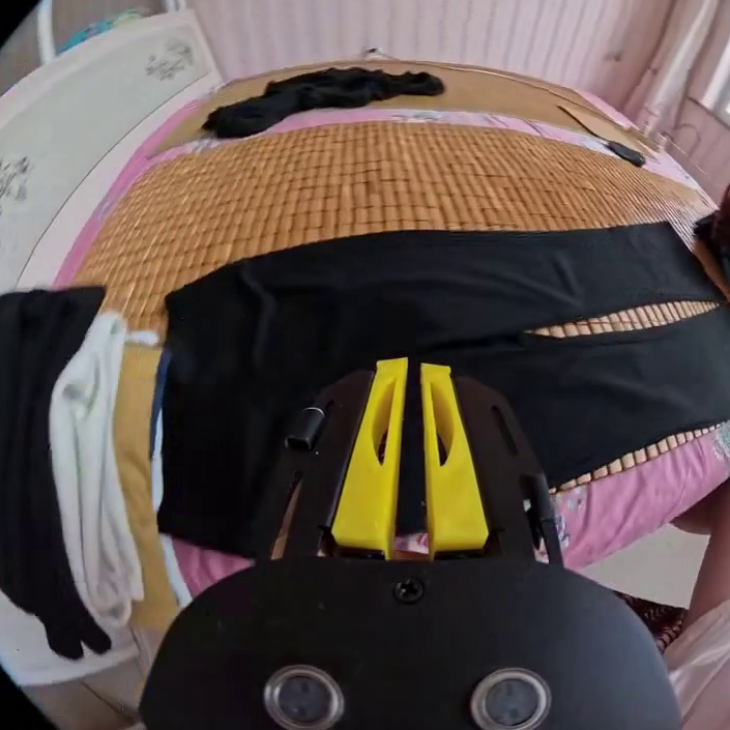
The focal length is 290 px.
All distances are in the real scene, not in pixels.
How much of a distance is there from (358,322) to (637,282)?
1.644 ft

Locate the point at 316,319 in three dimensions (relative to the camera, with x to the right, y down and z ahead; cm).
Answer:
(-5.9, -5.4, 34.9)

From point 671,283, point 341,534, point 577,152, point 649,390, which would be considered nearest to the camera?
point 341,534

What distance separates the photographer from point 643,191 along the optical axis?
494 mm

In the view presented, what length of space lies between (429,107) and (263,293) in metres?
0.81

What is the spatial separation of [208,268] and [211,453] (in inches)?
11.15

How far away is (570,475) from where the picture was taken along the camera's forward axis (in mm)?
249

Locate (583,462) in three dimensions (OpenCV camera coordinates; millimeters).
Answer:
(238, 112, 253)

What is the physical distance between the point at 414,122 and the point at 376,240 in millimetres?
512

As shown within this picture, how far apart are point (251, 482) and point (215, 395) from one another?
0.11 metres

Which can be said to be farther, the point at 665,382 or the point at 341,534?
the point at 665,382

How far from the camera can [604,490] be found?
0.791 feet

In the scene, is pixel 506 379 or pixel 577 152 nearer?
pixel 506 379

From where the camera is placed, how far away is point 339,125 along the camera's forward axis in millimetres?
606

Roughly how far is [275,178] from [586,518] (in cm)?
74.4

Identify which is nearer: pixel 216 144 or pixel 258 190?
pixel 258 190

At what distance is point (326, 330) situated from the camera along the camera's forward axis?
341mm

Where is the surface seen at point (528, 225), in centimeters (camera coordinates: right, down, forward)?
(27.7, -24.8, 41.8)

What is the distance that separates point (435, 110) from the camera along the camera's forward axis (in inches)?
25.84

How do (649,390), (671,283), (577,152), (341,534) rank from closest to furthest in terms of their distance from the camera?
(341,534), (649,390), (671,283), (577,152)

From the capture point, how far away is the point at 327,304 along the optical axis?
0.36 meters

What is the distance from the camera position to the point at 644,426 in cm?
25.6

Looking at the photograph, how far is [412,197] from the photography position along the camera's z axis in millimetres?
451
